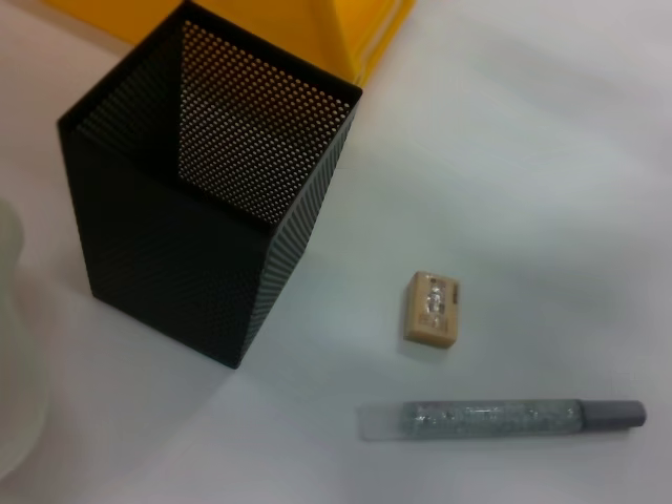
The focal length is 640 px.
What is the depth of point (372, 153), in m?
0.357
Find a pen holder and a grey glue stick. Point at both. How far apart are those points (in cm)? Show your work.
Pen holder: at (201, 210), depth ≈ 19.4 cm
Grey glue stick: at (499, 419), depth ≈ 28.0 cm
Gap across the image ≈ 14.1 cm
Depth gap = 28.0 - 19.4 = 8.6 cm
Straight-line distance = √(gap across the image² + depth gap²) = √(14.1² + 8.6²) = 16.5 cm
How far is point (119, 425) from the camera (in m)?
0.255
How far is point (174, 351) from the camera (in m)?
0.275
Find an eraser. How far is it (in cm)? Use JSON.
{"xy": [433, 309], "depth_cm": 29.6}
